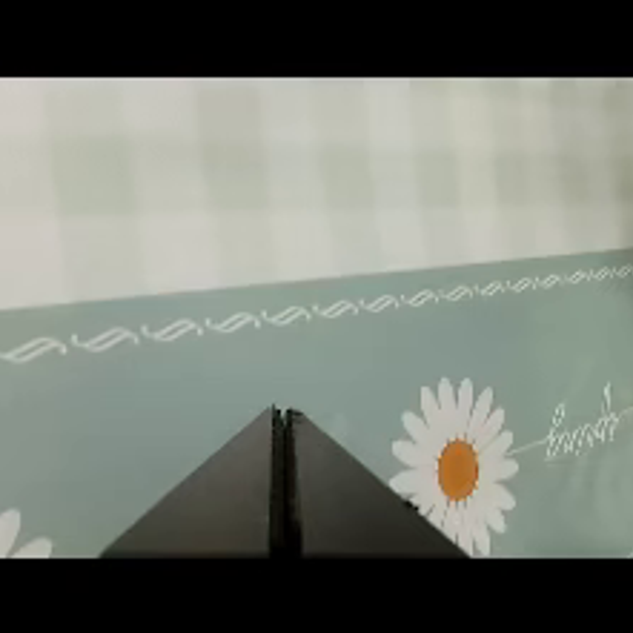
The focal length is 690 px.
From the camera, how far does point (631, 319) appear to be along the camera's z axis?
1.931ft

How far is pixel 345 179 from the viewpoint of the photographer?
0.417 meters

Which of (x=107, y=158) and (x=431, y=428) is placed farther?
(x=431, y=428)

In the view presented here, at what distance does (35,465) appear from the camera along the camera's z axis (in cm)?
29.8

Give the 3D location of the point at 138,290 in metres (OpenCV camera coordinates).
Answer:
(-0.087, -0.013, 0.334)

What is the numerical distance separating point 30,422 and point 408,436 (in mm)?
225

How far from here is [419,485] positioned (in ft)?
1.408

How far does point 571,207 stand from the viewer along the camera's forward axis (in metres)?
0.551

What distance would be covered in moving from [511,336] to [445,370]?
72 millimetres

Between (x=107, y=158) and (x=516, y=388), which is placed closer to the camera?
(x=107, y=158)

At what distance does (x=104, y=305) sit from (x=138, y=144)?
82mm

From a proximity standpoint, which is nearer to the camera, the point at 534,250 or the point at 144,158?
the point at 144,158

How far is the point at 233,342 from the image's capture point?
0.362m

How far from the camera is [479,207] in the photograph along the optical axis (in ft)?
1.595

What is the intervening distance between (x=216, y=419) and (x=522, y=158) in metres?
0.315

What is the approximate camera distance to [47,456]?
30.1 centimetres

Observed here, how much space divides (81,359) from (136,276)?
0.048 metres

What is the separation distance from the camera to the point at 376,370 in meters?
0.418

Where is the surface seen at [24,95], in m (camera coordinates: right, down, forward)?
(-0.132, -0.099, 0.308)

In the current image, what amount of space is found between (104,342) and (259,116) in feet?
0.505

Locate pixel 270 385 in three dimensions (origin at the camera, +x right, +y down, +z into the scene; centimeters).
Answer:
(-2.5, 3.7, 37.3)
